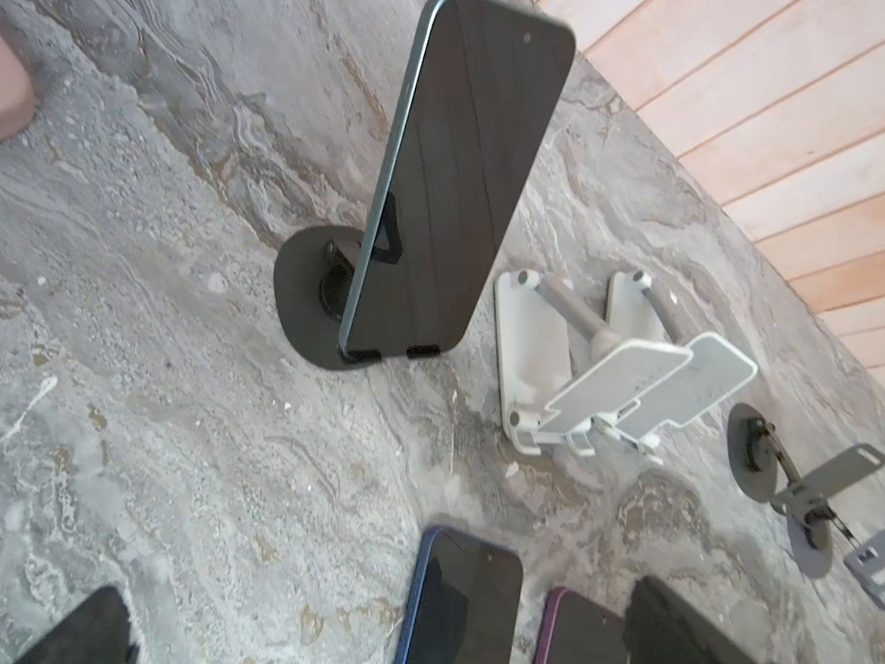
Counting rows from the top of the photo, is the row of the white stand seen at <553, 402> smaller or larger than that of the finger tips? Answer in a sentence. The row number is smaller for the white stand seen at <553, 402>.
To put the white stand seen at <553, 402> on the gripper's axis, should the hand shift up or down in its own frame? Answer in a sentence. The gripper should go down.
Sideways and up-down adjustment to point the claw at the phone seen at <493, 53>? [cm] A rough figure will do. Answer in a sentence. I'd say 5 centimetres right and 9 centimetres up.
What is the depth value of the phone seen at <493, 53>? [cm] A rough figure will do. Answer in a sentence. I'd say 18 centimetres.
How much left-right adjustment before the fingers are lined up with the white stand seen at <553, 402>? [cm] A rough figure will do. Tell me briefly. Around 11 centimetres right.
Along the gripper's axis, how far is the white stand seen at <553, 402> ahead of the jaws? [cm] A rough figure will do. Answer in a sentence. That'd be 19 centimetres.
